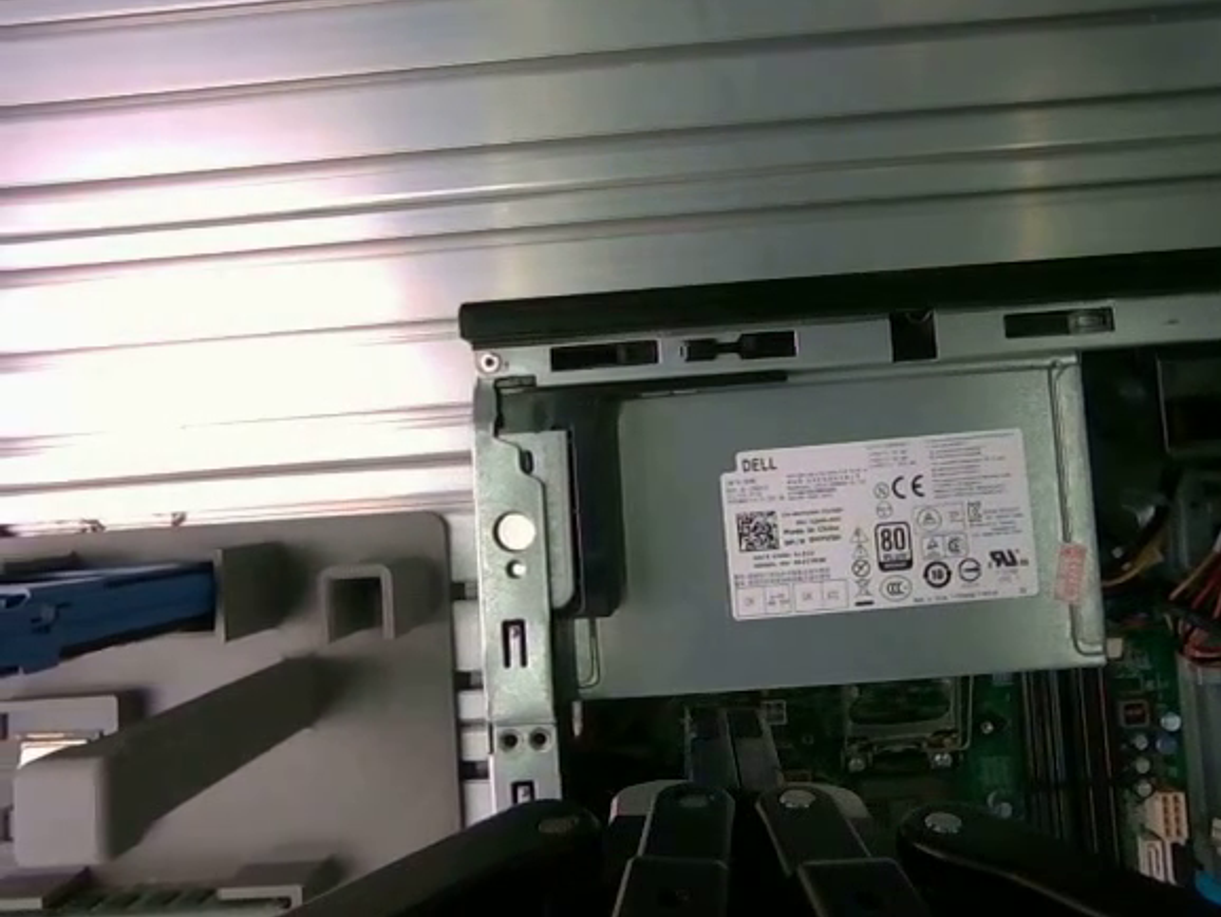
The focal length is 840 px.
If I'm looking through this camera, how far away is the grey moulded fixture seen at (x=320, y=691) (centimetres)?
The grey moulded fixture seen at (x=320, y=691) has a depth from the camera of 36.9 cm.
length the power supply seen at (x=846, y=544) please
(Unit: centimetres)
The length of the power supply seen at (x=846, y=544) is about 11.9 cm.
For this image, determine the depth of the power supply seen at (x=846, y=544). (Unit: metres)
From the viewpoint of this photo, the power supply seen at (x=846, y=544) is 0.212 m away.
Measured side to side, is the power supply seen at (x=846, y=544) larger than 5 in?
No.
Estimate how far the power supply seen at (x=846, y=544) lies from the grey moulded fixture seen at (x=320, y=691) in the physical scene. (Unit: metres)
The grey moulded fixture seen at (x=320, y=691) and the power supply seen at (x=846, y=544) are 0.270 m apart.
